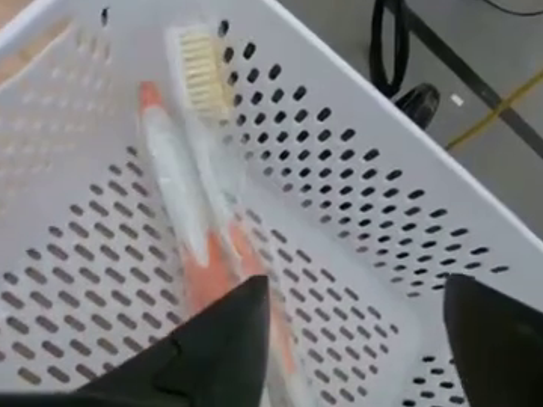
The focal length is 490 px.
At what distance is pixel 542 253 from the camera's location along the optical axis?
0.153m

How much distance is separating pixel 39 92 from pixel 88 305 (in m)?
0.081

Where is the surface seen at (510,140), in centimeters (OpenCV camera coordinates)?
(75.8, -19.8, 148.8)

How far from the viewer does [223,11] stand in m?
0.145

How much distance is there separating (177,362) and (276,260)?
5.75 inches

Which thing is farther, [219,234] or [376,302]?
[376,302]

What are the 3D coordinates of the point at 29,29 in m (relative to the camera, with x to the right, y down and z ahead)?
(-0.057, -0.041, 0.119)

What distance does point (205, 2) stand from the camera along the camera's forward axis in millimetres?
143

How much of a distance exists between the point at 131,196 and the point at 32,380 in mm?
74

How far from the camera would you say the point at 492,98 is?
1.510 m

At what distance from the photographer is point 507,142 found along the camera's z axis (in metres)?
1.480

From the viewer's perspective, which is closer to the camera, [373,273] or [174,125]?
[174,125]

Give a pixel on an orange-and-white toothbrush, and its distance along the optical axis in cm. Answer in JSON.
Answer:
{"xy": [193, 223], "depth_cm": 17.2}

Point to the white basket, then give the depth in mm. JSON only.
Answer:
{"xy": [308, 91], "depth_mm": 157}

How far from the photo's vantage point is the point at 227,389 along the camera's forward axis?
0.071 m

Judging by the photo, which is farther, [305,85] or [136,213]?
[136,213]

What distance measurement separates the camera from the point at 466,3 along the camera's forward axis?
5.217 feet

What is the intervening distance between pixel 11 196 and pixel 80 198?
27 millimetres

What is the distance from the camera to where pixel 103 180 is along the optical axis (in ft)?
0.644
